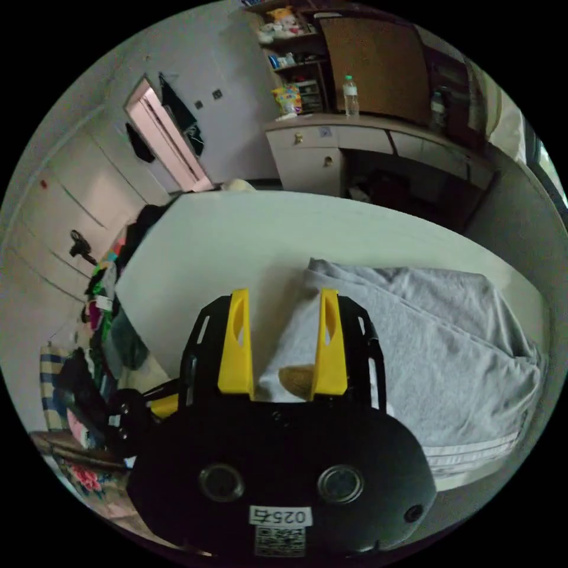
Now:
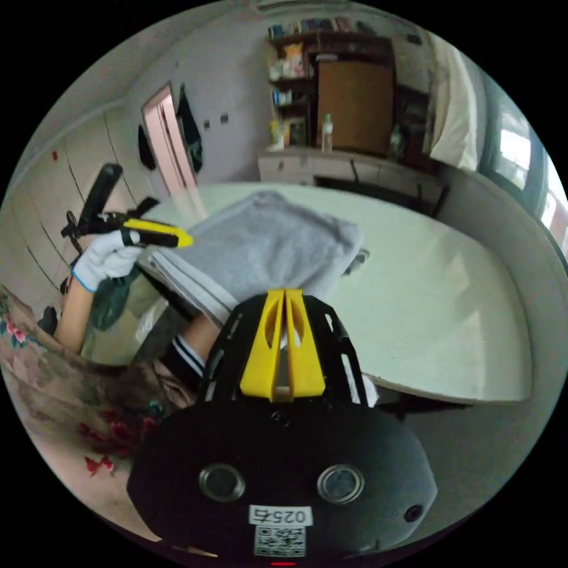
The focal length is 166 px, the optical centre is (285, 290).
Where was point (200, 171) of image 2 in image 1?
[203, 152]
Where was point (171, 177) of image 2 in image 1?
[174, 164]
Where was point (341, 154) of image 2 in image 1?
[372, 122]
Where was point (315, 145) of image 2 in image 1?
[336, 111]
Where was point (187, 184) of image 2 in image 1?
[193, 168]
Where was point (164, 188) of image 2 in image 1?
[169, 177]
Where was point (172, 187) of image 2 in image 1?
[177, 174]
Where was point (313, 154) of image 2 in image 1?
[336, 123]
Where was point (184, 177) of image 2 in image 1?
[188, 162]
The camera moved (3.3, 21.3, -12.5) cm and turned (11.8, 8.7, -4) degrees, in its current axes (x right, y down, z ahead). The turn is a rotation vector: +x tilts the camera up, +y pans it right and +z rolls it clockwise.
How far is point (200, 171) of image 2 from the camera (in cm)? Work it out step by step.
Same point in image 1: (203, 152)
Lens distortion: too large to triangulate
Estimated depth ≈ 185.6 cm
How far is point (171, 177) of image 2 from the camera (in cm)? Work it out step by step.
Same point in image 1: (174, 164)
Lens distortion: too large to triangulate
Estimated depth ≈ 214.9 cm
